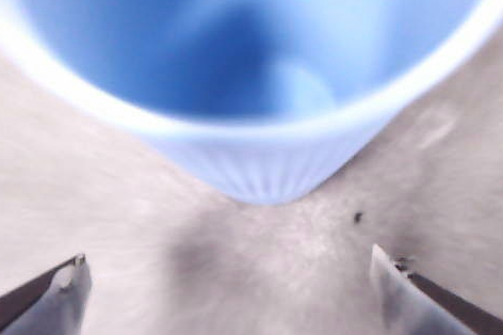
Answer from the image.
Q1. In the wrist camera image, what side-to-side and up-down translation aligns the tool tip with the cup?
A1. Right 0.7 centimetres / up 5.4 centimetres

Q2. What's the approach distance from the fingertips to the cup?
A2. ~5.0 centimetres

